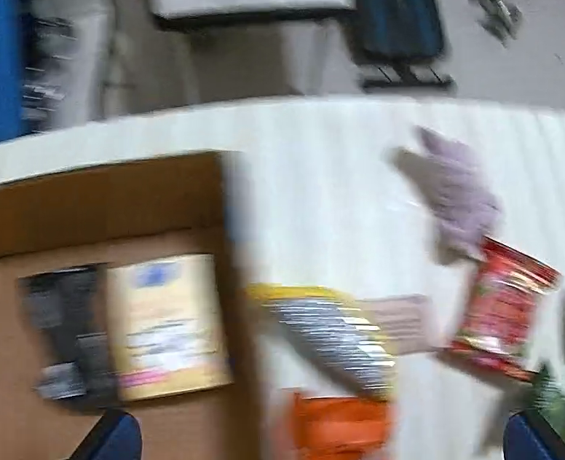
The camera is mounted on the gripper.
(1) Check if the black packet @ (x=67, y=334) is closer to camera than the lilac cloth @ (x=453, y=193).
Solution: yes
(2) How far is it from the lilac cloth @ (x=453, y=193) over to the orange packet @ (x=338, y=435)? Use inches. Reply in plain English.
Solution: approx 8.8 inches
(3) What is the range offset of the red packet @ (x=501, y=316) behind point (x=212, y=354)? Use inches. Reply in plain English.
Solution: It's 1.8 inches farther away.
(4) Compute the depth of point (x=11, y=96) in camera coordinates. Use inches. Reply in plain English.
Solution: 26.1 inches.
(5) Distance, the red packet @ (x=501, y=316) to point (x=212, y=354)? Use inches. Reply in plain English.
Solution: It comes to 9.2 inches.
